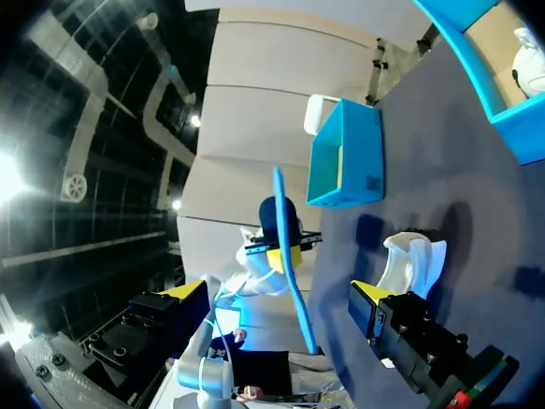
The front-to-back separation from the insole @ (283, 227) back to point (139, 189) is 13 ft.
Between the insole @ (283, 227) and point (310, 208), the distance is 6 ft.
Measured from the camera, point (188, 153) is 18 ft away.
